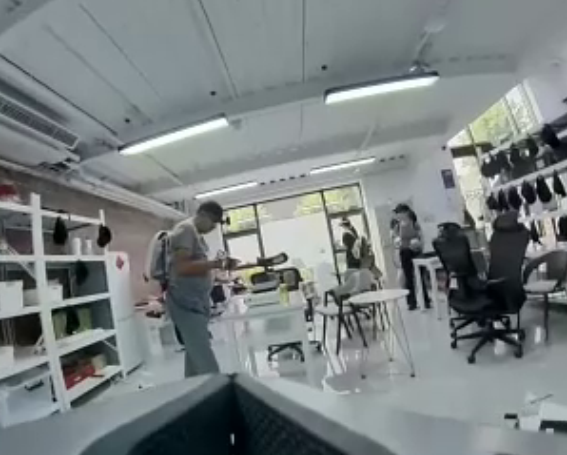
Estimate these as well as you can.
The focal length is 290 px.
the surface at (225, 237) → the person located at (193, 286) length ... 3.16m.
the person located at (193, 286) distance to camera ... 1.99m.
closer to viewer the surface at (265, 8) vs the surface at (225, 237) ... The surface at (265, 8).
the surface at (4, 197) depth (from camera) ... 1.67m.
